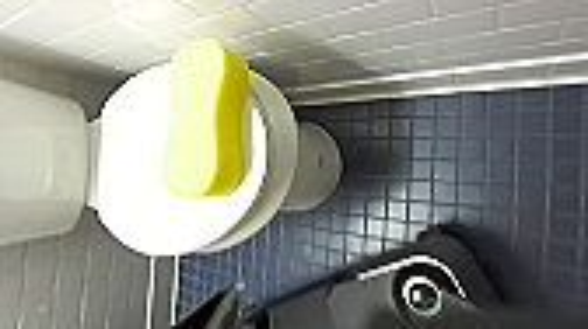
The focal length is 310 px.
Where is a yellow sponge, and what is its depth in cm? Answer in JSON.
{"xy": [208, 78], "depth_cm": 43.3}
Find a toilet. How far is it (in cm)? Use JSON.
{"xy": [78, 162], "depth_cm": 69.9}
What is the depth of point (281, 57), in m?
0.64
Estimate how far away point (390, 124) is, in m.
0.80
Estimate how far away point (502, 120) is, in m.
0.67
